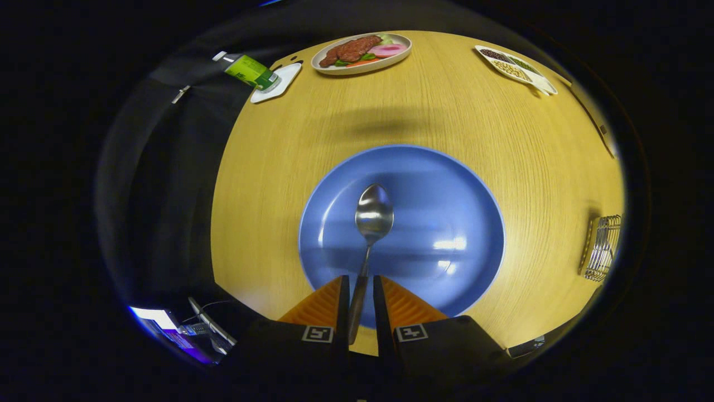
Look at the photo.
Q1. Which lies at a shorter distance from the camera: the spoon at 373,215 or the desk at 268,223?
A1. the spoon

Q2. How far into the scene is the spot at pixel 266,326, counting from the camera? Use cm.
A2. 6.0 centimetres

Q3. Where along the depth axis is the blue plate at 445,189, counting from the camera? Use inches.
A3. 6.5 inches

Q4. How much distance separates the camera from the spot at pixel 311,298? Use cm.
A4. 10.4 centimetres

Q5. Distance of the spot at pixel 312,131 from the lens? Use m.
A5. 0.245 metres

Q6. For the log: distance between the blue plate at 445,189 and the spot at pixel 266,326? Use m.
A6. 0.187 metres

